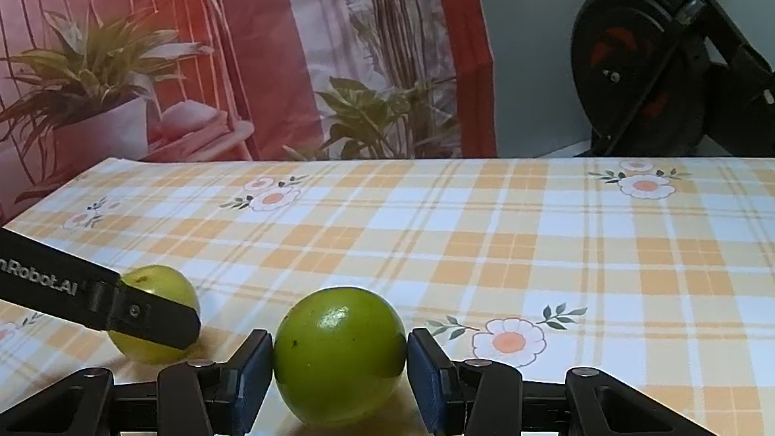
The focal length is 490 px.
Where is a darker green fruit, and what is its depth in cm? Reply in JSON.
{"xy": [340, 353], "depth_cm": 13.0}
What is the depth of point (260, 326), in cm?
23.9
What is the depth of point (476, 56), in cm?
88.2
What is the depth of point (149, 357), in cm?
21.1
